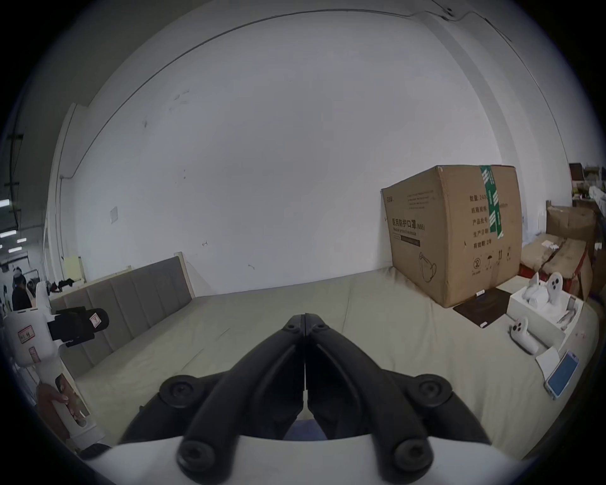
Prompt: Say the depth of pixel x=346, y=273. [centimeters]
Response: The distance from the camera to pixel x=346, y=273 is 111.7 cm.

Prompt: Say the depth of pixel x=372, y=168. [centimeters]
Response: The distance from the camera to pixel x=372, y=168 is 101.1 cm.

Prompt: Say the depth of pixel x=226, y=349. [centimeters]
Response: The distance from the camera to pixel x=226, y=349 is 53.5 cm.

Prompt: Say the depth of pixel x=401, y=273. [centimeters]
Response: The distance from the camera to pixel x=401, y=273 is 90.2 cm.

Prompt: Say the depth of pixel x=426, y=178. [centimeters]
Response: The distance from the camera to pixel x=426, y=178 is 50.5 cm.

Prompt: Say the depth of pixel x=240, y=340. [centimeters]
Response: The distance from the camera to pixel x=240, y=340 is 58.7 cm.

